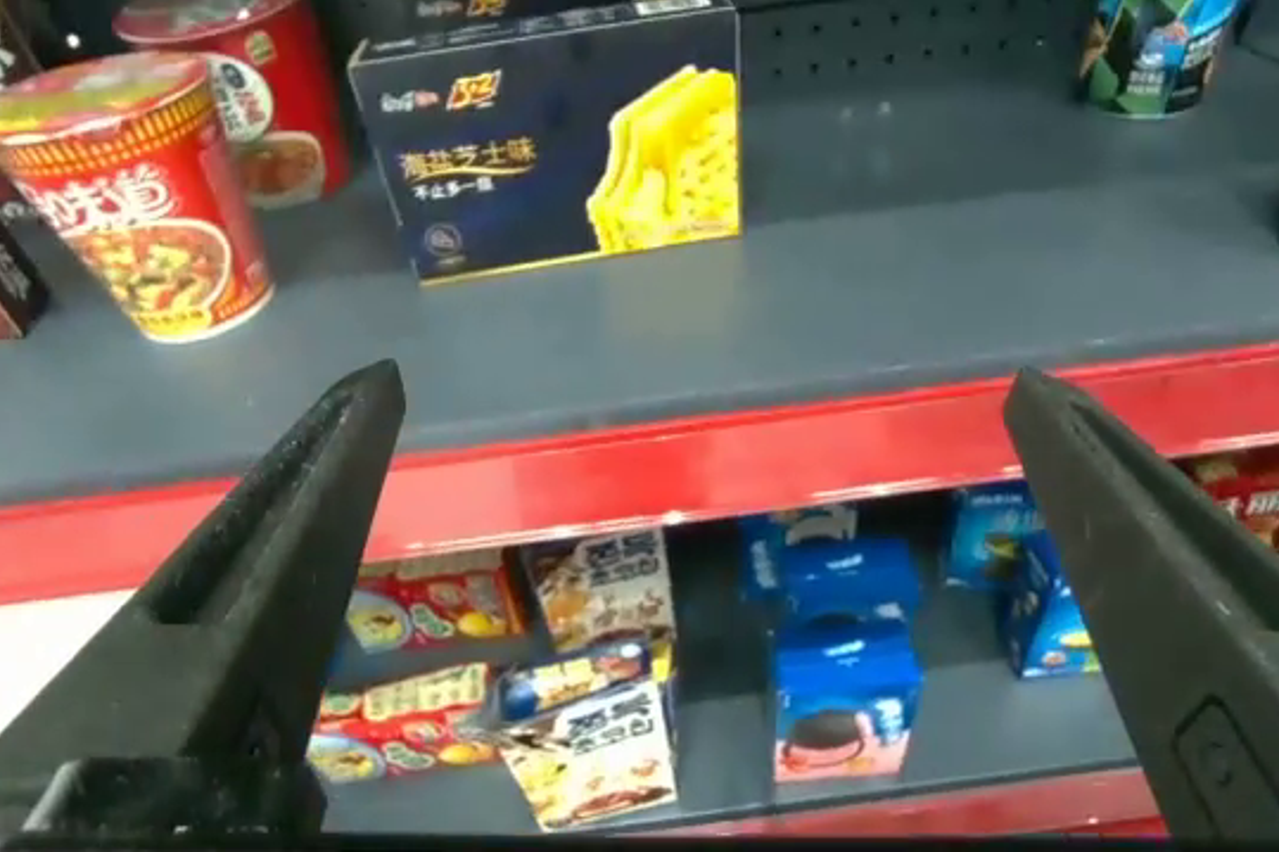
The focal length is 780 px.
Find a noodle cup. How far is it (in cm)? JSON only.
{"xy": [103, 131], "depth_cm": 27.3}
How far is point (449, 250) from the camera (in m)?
0.344
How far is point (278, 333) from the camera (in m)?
0.337
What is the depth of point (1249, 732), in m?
0.072
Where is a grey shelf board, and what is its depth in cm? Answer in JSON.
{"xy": [1000, 231], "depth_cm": 35.7}
